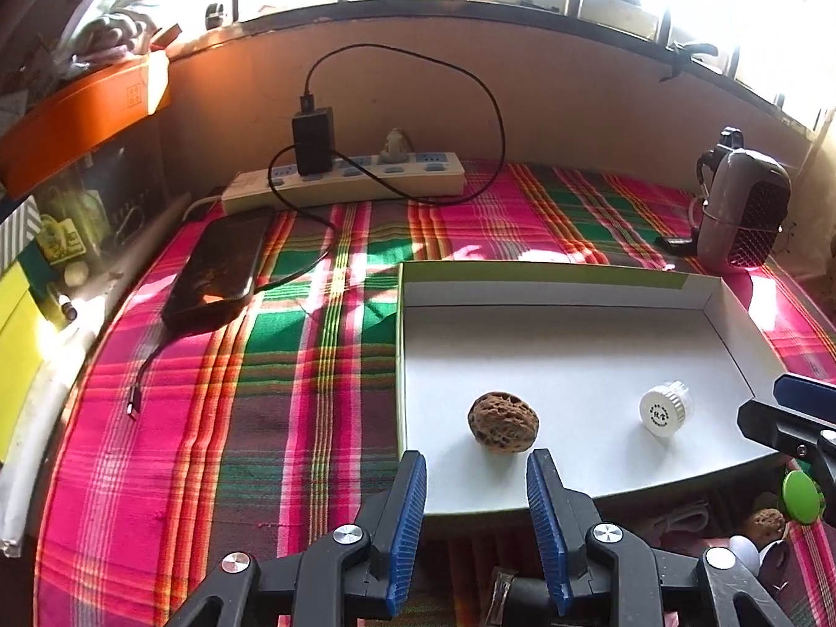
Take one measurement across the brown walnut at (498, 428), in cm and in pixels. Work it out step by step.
Real size ≈ 2.6 cm
Opposite edges: (486, 447), (520, 399)
Size in the image = √((520 - 486)² + (447 - 399)²) = 59 px
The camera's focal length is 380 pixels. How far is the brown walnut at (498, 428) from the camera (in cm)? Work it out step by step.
Depth = focal length × real size / size in the image = 380 × 2.6 / 59 = 16.7 cm
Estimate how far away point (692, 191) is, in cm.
50.5
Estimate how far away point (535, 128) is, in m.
0.425
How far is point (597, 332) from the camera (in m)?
0.238
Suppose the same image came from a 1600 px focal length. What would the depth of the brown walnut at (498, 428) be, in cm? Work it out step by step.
Depth = focal length × real size / size in the image = 1600 × 2.6 / 59 = 70.5 cm
